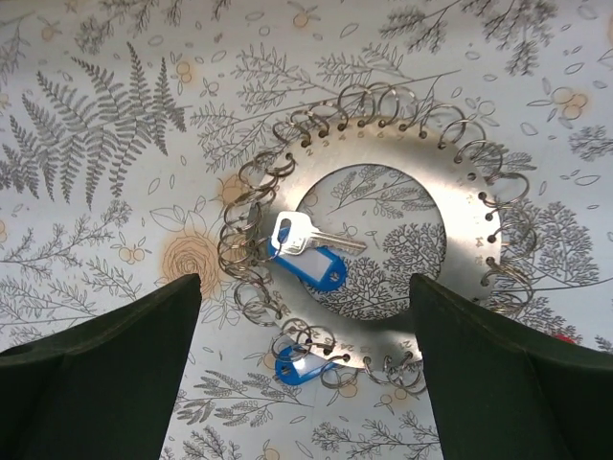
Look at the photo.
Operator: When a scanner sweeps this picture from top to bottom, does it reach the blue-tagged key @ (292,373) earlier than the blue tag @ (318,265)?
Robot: no
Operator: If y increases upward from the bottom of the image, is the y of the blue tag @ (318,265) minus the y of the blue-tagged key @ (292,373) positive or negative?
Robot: positive
